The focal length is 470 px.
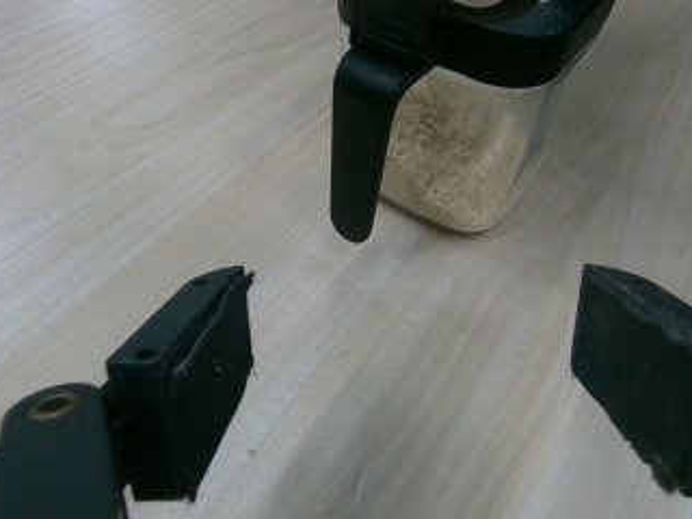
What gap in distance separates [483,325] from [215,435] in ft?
0.34

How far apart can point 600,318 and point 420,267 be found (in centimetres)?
8.8

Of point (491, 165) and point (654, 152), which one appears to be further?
point (654, 152)

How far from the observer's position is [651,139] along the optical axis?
0.22m

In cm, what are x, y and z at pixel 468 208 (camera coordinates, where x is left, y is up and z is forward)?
(-4.5, 1.9, 17.0)

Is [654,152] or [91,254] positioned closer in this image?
[91,254]

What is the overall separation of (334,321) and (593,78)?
7.98 inches

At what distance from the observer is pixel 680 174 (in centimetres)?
20.2

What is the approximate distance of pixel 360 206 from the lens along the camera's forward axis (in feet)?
0.47

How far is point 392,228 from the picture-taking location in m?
0.18

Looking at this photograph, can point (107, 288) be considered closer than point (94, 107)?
Yes

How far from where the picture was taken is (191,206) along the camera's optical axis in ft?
0.63

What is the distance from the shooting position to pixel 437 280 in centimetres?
16.9

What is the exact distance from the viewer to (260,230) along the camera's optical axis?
184mm

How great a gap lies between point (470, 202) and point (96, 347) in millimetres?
135

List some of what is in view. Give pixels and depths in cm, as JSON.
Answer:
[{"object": "jar", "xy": [459, 152], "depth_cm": 15.5}]

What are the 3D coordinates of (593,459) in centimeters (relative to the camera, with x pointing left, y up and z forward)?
(-7.2, -5.8, 13.1)

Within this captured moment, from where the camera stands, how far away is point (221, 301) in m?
0.09
